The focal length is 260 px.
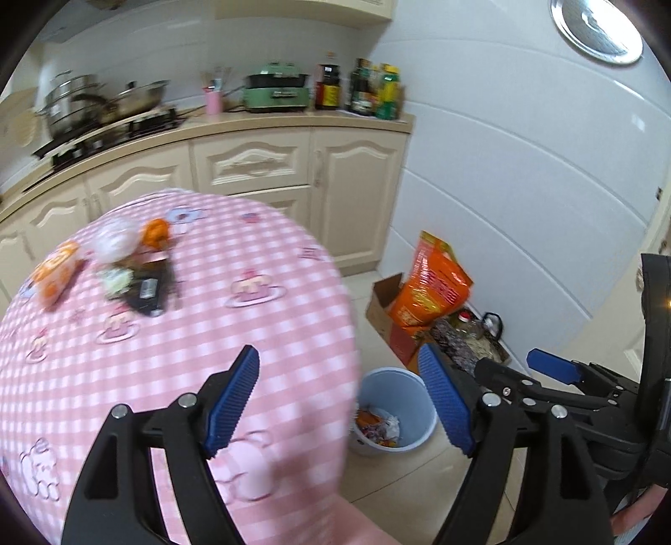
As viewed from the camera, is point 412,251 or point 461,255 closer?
point 461,255

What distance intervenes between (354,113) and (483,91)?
1.775ft

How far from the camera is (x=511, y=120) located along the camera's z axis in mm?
509

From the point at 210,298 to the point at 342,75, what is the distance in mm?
1175

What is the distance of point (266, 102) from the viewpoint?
736 mm

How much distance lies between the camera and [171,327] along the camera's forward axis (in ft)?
0.647

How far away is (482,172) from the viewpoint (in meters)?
0.672

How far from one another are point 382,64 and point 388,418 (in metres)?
1.361

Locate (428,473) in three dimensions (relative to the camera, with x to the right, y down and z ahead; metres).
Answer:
(0.312, 0.661, 0.661)

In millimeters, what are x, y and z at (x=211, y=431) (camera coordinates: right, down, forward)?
(-38, 46, 62)

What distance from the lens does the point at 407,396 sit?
722 mm

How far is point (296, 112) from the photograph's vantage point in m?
0.800

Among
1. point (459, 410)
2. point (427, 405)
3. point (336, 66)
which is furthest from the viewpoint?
point (336, 66)

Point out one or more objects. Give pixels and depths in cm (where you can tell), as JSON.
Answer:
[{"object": "pink checked tablecloth", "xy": [209, 318], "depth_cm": 21.1}, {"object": "green cooker", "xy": [276, 92], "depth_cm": 71.2}, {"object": "cream kitchen counter", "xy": [251, 117], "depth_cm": 67.9}, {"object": "dark flat wrapper", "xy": [149, 289], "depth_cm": 20.4}, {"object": "white crumpled bag", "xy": [113, 241]}, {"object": "orange packet", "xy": [57, 273]}]

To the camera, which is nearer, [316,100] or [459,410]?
[459,410]

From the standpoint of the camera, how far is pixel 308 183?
2.945 feet

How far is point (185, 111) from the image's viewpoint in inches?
34.52

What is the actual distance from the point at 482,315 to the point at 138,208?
1017mm
